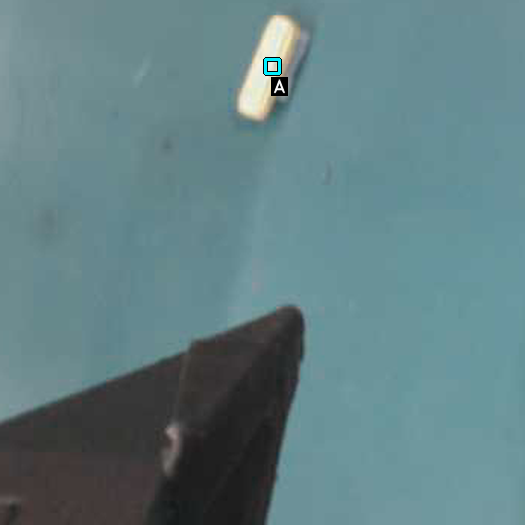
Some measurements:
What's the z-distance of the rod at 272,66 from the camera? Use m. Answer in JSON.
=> {"answer_m": 0.241}
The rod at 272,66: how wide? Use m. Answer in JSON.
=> {"answer_m": 0.012}
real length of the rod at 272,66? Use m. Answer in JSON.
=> {"answer_m": 0.028}
